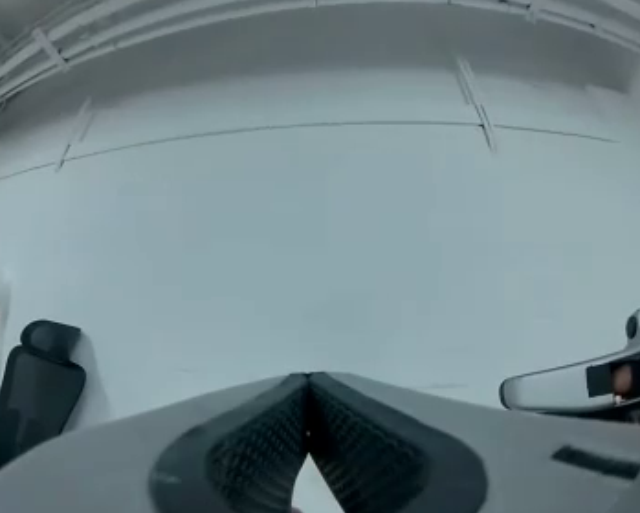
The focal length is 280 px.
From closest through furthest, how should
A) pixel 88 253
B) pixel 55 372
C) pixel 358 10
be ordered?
pixel 55 372 → pixel 88 253 → pixel 358 10

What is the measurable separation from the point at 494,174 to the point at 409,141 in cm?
40.0

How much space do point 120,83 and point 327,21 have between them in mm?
1645

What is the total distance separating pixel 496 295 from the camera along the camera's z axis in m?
0.922

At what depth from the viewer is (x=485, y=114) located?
1.177 m

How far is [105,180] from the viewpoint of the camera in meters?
1.265

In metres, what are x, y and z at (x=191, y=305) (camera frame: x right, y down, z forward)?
(-0.496, 0.194, 1.004)

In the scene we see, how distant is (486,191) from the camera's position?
105.4 cm

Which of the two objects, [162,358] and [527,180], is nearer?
[162,358]

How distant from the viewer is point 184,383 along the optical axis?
0.910 metres

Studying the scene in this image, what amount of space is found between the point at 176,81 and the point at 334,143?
1240 mm

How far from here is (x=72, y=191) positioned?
1.277 metres

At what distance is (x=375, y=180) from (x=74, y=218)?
160.4 centimetres

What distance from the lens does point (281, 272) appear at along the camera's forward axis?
3.341 feet

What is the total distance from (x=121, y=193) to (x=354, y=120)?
4.095 feet

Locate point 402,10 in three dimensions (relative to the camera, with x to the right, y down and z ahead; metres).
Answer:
(0.632, -1.780, 1.550)

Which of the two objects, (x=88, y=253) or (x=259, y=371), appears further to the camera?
(x=88, y=253)

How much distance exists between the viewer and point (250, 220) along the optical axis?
1099 mm

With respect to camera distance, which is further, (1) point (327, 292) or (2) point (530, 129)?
(2) point (530, 129)

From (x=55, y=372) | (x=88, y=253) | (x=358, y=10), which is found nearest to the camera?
(x=55, y=372)

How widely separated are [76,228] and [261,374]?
1281 mm

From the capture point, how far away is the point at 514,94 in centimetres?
122.4

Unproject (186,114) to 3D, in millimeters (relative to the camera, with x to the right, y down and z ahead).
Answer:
(-763, -814, 1361)
